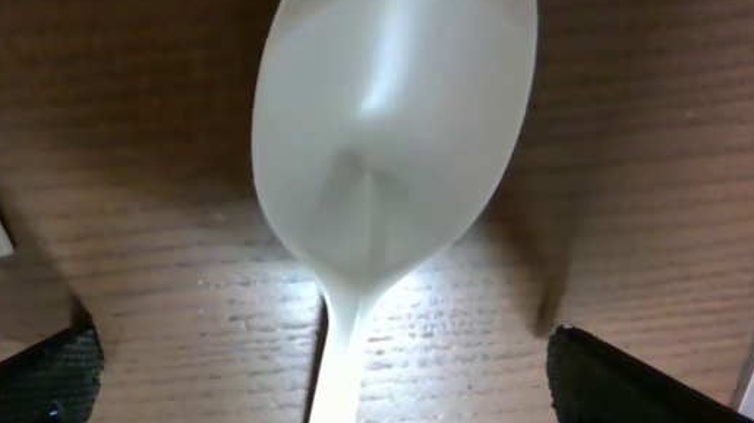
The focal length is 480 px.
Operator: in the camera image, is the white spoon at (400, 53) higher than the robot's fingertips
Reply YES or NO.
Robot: YES.
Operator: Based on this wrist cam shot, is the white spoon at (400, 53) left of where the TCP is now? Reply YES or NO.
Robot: NO.
